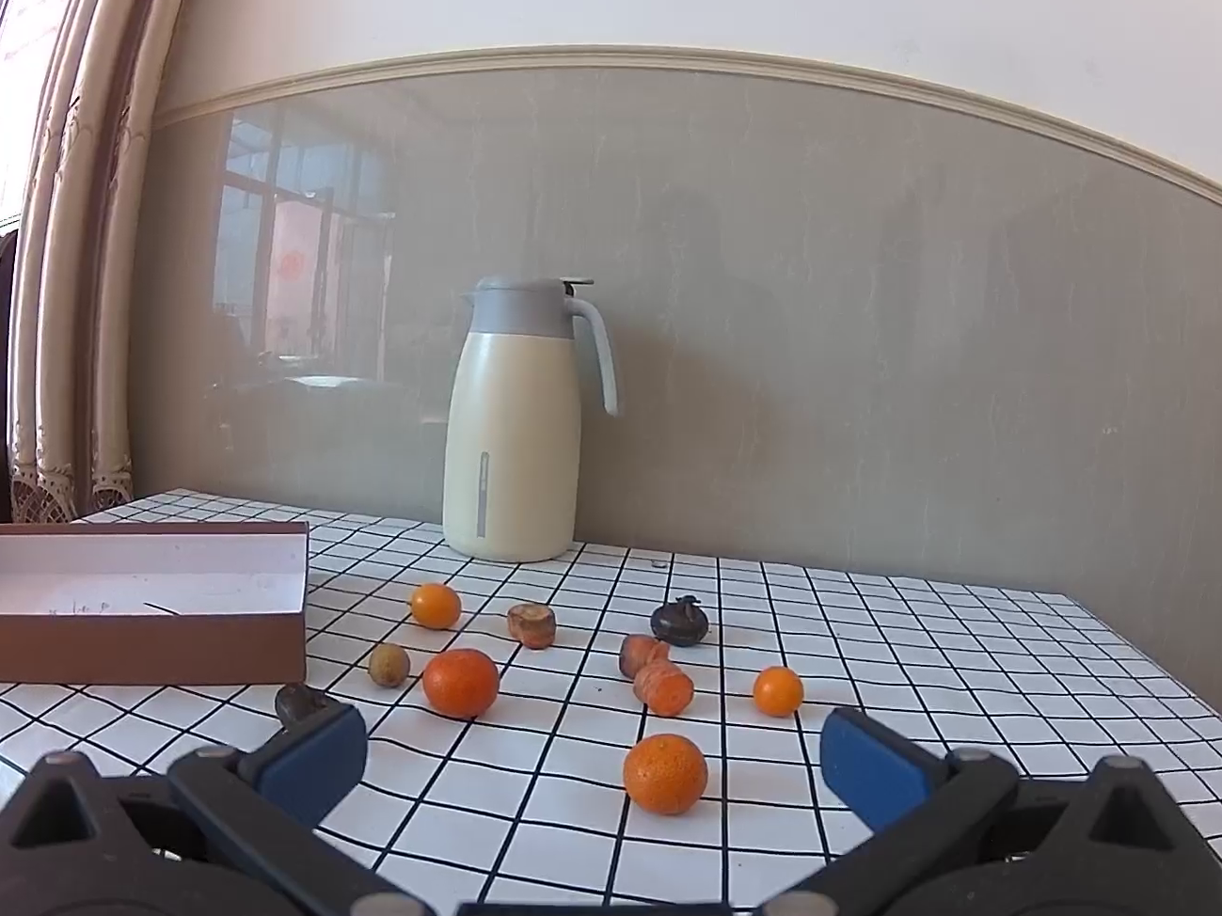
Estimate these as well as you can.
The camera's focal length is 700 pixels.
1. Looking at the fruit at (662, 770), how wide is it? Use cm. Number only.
3.9
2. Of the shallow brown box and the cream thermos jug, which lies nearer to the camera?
shallow brown box
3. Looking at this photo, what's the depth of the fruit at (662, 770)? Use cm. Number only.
31.1
